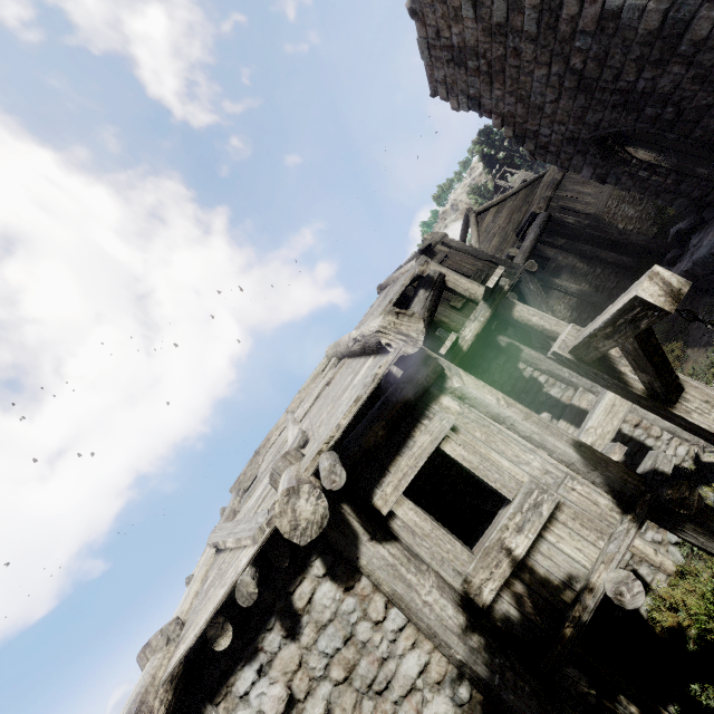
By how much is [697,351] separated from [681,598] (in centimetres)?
651

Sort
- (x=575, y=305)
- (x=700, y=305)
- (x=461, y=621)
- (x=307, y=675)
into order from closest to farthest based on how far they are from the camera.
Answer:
(x=461, y=621) < (x=307, y=675) < (x=700, y=305) < (x=575, y=305)

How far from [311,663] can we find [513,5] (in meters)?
13.1

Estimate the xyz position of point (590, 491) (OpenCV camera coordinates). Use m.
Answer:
(2.48, 1.43, 3.79)

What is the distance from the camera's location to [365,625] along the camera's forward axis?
3779 mm

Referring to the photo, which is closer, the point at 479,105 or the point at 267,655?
the point at 267,655

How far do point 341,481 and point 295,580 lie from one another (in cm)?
163

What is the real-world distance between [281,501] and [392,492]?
1.33 m

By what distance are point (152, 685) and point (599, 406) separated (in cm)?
720

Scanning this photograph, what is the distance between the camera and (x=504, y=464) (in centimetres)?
405

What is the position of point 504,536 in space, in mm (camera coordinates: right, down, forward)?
(1553, 1881, 3750)

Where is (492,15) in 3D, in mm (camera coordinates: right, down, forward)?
(3373, -8508, 8883)

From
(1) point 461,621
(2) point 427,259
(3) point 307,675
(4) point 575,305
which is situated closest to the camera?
(1) point 461,621

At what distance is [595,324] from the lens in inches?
99.4

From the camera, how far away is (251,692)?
3.84 metres

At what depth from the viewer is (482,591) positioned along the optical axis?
364cm

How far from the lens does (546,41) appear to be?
8.77m

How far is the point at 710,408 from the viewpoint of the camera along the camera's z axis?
106 inches

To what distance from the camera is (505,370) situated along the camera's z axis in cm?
895

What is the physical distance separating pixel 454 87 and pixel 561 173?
986cm

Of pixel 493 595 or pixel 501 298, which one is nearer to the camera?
pixel 493 595

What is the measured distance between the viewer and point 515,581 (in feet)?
12.0

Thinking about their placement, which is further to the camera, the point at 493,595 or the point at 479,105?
the point at 479,105
